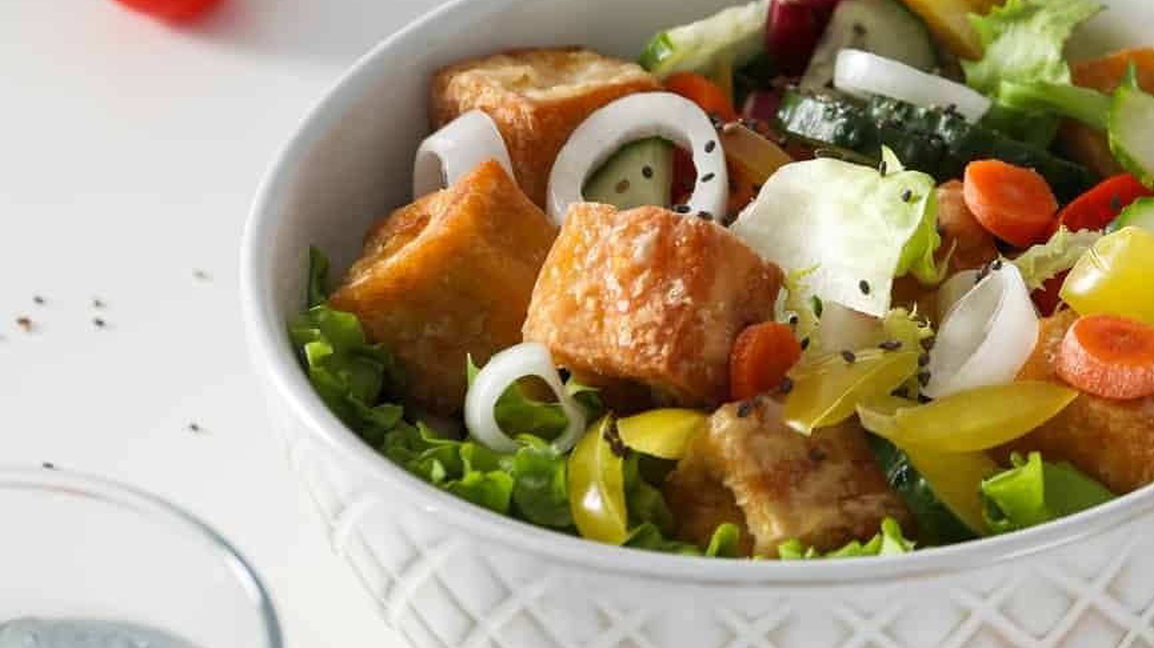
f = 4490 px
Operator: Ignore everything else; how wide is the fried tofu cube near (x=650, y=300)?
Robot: approximately 1.2 inches
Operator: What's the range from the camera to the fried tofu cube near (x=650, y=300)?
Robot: approximately 22.7 inches
